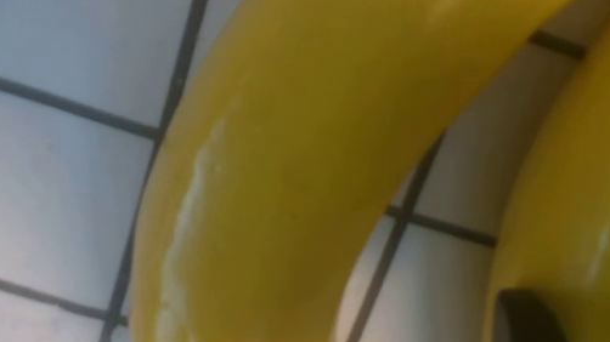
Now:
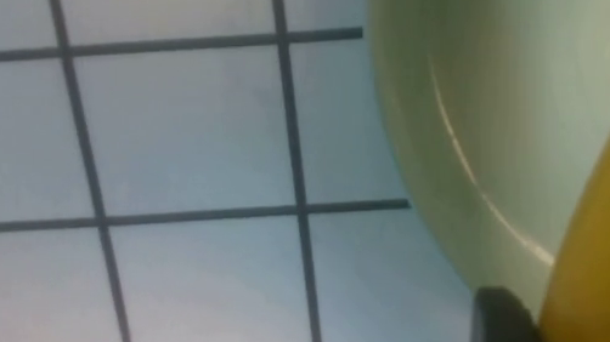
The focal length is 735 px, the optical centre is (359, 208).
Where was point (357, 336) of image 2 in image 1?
out of view
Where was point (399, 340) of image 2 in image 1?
out of view
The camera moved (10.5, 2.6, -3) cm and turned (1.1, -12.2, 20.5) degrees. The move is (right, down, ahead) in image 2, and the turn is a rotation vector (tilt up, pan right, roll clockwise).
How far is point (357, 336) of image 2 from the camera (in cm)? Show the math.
Same point in image 1: out of view, so can't triangulate
Estimated depth ≈ 19.7 cm
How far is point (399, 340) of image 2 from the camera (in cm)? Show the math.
Same point in image 1: out of view, so can't triangulate
Estimated depth ≈ 19.7 cm
